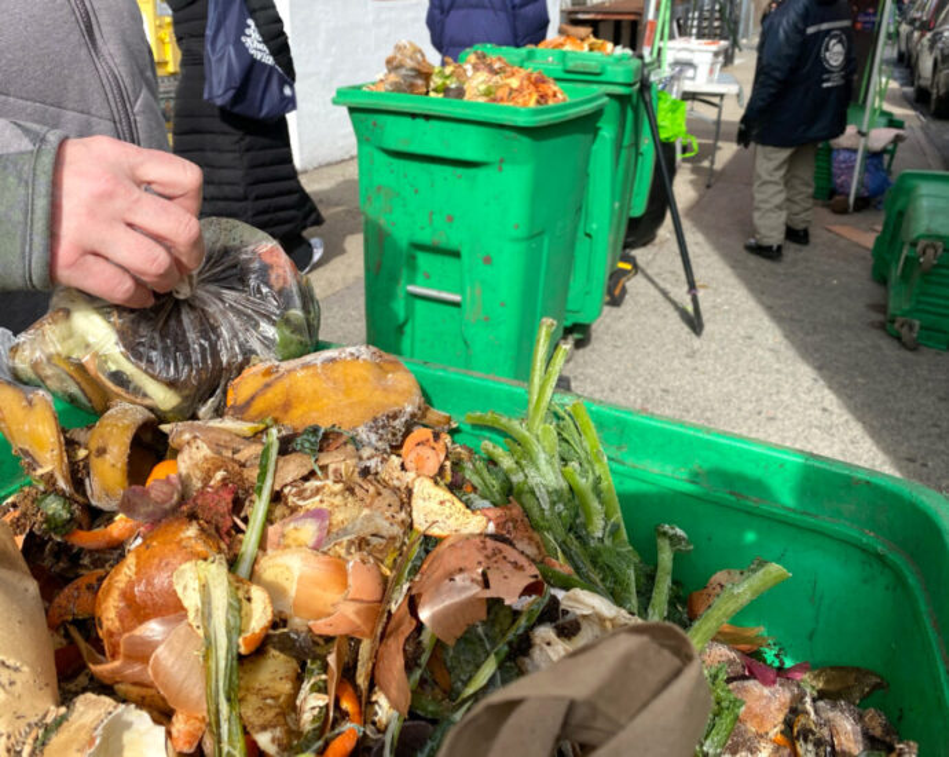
In reality, the green compost bin at (468, 222) is 0.6m wide.
Seen from the camera, the green compost bin at (468, 222) lies at a depth of 2.8m.
